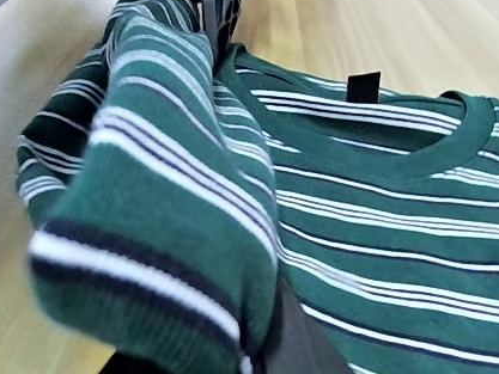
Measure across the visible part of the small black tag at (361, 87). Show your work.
Actual size ≈ 1.9 cm
Endpoints: (347, 87), (378, 87)
Size in pixels = 378 - 347 = 31 px
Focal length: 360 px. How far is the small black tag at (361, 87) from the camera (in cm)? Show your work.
Depth = focal length × actual size / size in pixels = 360 × 1.9 / 31 = 22.1 cm
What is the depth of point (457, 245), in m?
0.14
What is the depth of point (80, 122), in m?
0.15
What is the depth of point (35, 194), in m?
0.13
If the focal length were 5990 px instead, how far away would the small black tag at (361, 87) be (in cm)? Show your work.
Depth = focal length × actual size / size in pixels = 5990 × 1.9 / 31 = 367.1 cm
